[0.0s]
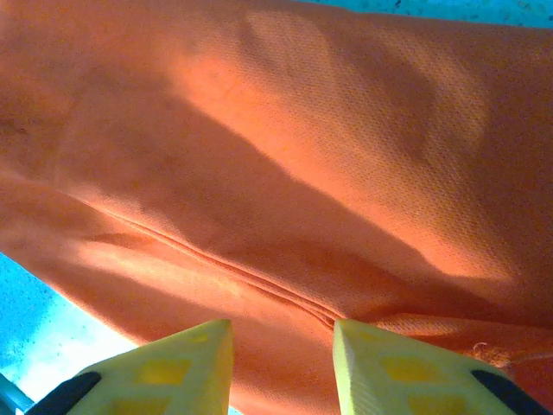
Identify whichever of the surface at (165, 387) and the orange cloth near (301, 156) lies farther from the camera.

the orange cloth near (301, 156)

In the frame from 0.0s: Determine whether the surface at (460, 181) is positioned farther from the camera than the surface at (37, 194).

no

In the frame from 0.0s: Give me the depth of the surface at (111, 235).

22.5 cm

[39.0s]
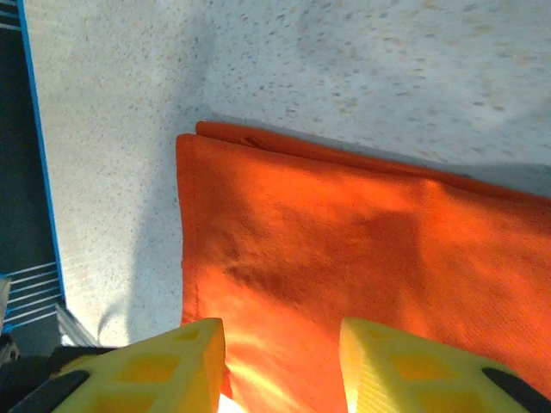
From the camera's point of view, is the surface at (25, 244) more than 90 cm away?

no

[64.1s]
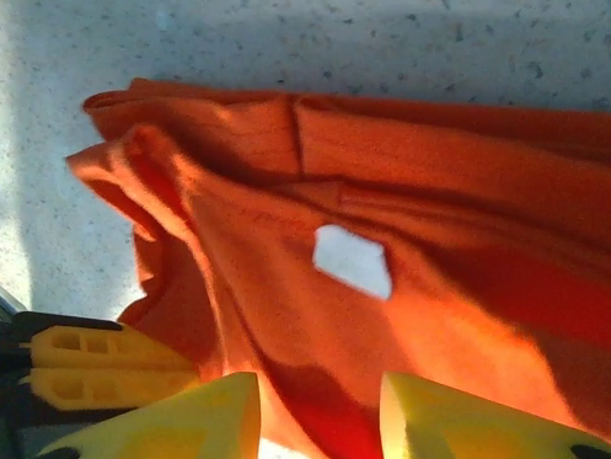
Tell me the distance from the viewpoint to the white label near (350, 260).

13.3 cm

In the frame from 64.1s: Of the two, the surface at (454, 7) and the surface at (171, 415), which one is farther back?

the surface at (454, 7)

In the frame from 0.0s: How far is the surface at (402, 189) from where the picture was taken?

12.9 cm

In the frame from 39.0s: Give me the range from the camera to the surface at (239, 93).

24.1 cm

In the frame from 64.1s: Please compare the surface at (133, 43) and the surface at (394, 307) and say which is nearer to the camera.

the surface at (394, 307)

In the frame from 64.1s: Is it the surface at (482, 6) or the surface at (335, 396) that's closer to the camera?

the surface at (482, 6)

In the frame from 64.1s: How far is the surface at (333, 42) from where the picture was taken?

14.8 cm

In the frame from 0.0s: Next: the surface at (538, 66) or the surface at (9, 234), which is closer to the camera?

the surface at (538, 66)

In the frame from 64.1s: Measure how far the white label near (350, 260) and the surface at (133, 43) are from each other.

14.5 cm

